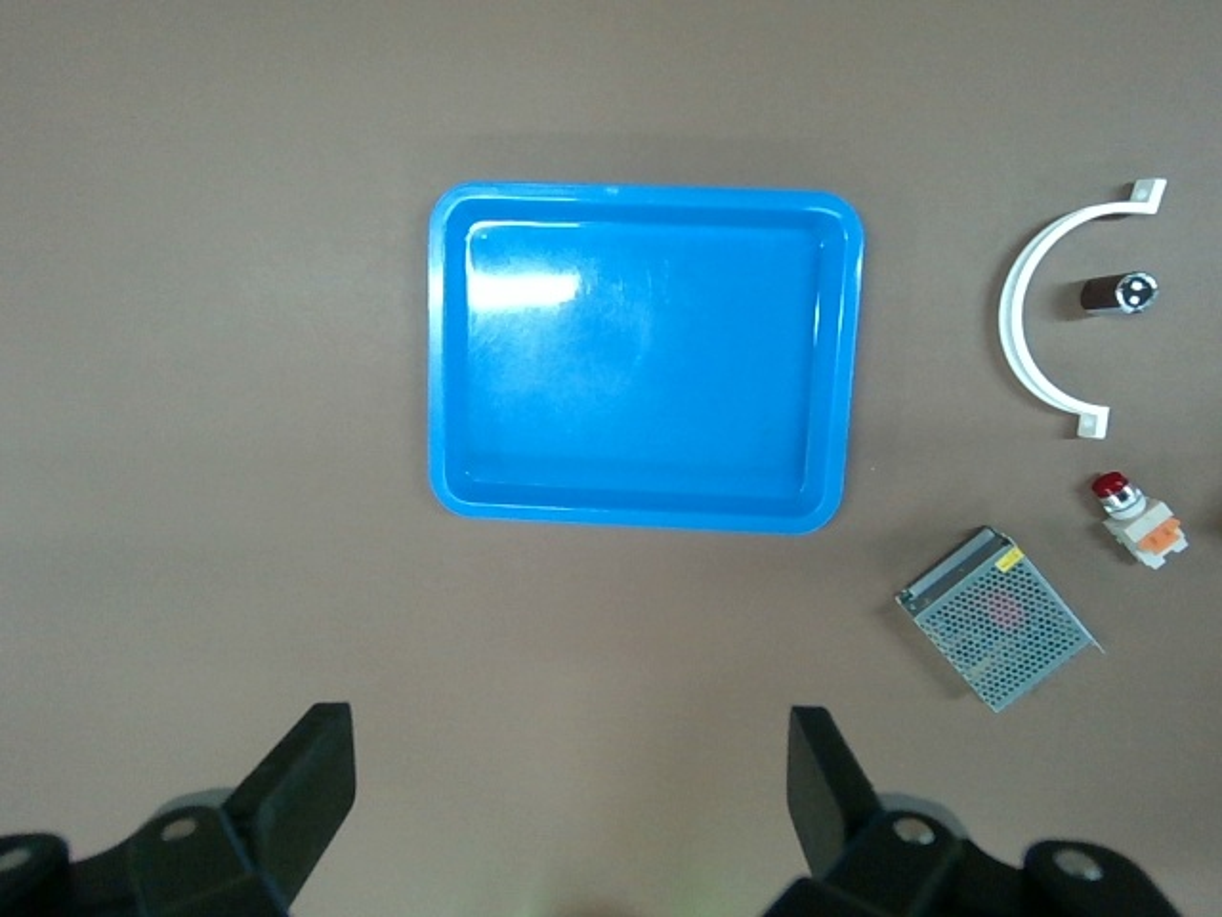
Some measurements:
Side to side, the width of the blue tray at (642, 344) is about 33.1 cm.
